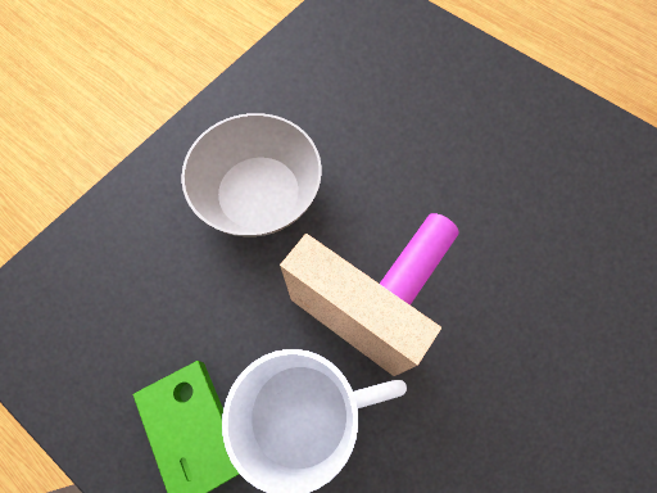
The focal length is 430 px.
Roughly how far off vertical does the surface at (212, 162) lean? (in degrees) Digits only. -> 31
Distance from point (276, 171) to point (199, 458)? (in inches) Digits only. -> 9.3
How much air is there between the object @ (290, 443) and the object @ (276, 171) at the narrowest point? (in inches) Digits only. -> 3.7
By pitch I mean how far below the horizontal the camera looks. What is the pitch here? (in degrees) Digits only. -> 69
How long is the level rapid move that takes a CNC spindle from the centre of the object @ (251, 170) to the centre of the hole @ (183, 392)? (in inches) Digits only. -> 6.8
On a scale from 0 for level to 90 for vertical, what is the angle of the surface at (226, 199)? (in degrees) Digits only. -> 1
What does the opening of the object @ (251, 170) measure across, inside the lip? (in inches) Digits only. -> 4.2
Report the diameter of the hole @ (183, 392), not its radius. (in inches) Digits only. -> 0.6
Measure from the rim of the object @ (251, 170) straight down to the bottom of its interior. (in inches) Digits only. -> 1.4
